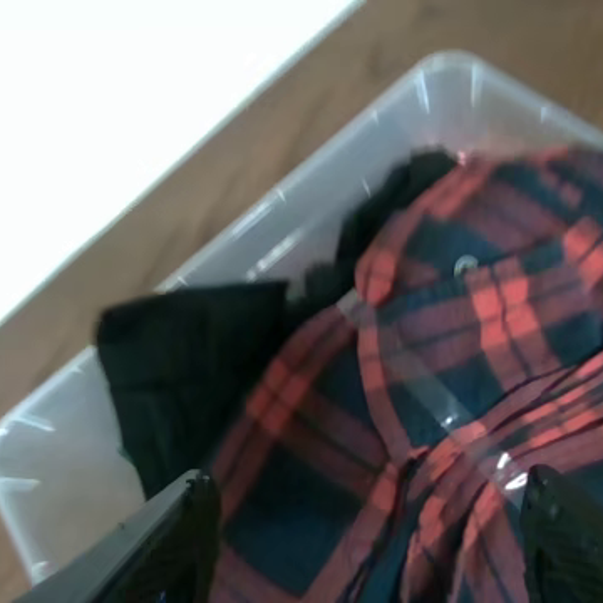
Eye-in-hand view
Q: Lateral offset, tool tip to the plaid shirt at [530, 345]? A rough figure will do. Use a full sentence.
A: Taken left-right from the claw, the plaid shirt at [530, 345] is located 83 millimeters right.
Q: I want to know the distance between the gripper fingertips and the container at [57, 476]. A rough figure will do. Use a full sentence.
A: Measured from the fingertips, the container at [57, 476] is 303 millimeters away.
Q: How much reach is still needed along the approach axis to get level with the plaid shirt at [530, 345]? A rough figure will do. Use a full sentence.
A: Measured along the approach axis, the fingertips are short of the plaid shirt at [530, 345] by 153 millimeters.
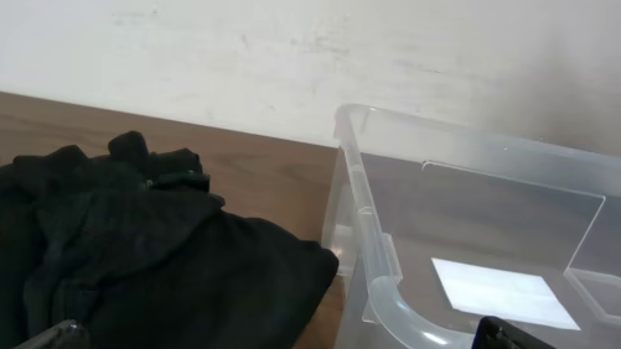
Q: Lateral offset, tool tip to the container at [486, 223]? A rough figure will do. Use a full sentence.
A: Taken left-right from the claw, the container at [486, 223] is located 227 millimeters right.
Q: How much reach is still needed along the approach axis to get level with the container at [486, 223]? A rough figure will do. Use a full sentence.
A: Measured along the approach axis, the fingertips are short of the container at [486, 223] by 300 millimeters.
